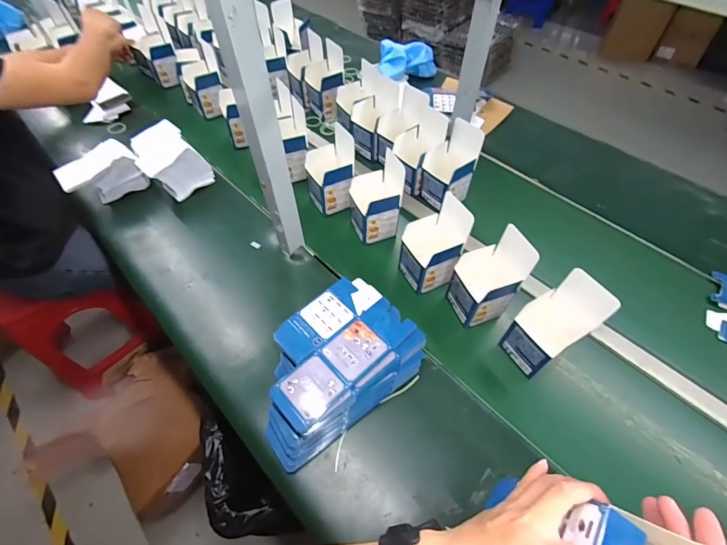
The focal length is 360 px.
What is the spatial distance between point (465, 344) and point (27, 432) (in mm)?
1477

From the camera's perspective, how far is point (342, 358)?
1.827ft

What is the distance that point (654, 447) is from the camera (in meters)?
0.566

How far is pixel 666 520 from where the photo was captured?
27.6 cm

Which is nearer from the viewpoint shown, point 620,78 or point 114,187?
point 114,187

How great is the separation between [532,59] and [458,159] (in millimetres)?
2115

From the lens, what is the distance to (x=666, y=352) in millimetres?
661

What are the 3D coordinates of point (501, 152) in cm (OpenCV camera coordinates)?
(37.8, -32.9, 99.2)

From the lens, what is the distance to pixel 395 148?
2.678 feet

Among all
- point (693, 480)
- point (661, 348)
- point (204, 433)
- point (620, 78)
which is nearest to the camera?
point (693, 480)

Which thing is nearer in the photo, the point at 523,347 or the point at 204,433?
the point at 523,347

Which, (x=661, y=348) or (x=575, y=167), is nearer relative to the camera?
(x=661, y=348)

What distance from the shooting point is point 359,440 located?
568mm

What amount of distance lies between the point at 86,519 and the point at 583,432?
4.472ft

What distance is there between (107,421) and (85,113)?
0.923 metres

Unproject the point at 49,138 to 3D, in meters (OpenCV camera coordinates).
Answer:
(-0.796, -0.339, 0.916)

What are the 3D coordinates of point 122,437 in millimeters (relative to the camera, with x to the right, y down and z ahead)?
(-746, 512, 1117)

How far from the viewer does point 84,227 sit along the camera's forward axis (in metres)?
0.941

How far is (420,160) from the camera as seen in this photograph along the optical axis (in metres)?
0.786

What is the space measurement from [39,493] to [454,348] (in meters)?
1.385

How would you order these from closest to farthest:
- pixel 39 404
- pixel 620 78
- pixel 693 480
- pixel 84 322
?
pixel 693 480 → pixel 39 404 → pixel 84 322 → pixel 620 78

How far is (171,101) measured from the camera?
108.1 centimetres

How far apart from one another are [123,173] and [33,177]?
22.8 cm
